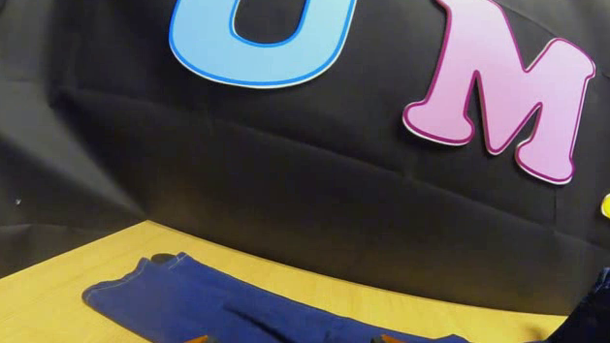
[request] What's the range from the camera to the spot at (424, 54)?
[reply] It's roughly 0.439 metres from the lens.
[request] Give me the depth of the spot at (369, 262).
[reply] Looks like 0.596 metres.
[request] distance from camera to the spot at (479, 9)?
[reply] I'd estimate 0.406 metres.
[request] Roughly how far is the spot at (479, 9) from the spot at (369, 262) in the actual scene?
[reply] About 0.594 metres.
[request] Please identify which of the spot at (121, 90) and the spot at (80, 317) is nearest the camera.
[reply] The spot at (80, 317) is nearer.
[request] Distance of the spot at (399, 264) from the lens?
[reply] Depth: 0.585 metres.
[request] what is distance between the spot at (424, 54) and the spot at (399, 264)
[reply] Just about 0.451 metres.
